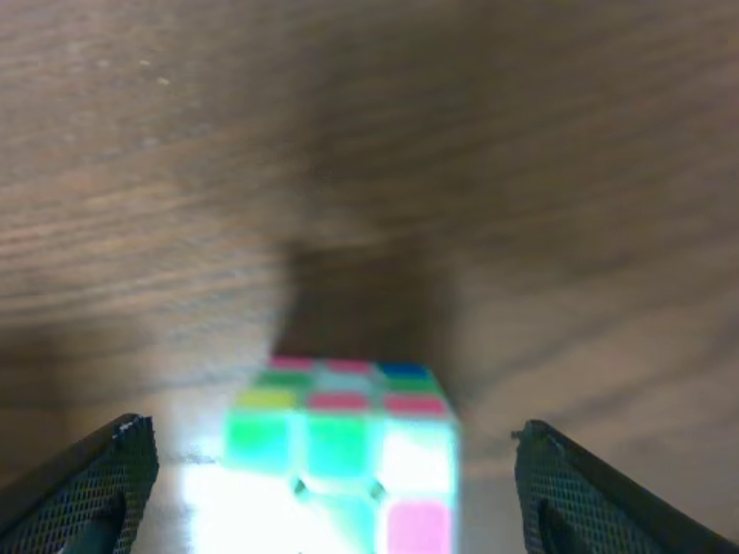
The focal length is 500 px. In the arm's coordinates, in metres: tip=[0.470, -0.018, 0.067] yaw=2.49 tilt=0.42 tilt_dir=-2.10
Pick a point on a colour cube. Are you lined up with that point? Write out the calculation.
Colour cube: at (342, 436)
Where the gripper would land: (335, 419)
Error right in the image ≈ 0.002 m
Error up in the image ≈ -0.004 m
Image right, in the arm's axes = (cos(yaw), sin(yaw)) = (cos(2.49), sin(2.49)) = (-0.795, 0.606)
Image up, in the arm's axes = (-sin(yaw), cos(yaw)) = (-0.606, -0.795)
Move = error right · image right + error up · image up = 0.002 · (-0.795, 0.606) + (-0.004) · (-0.606, -0.795) = (0.001, 0.004) m
Target = tip + move = (0.470, -0.018) + (0.001, 0.004) = (0.471, -0.014) m
Distance to move = √(0.001² + 0.004²) = 0.004 m
Lined up (within 0.02 m)? 0.004 < 0.02, so yes
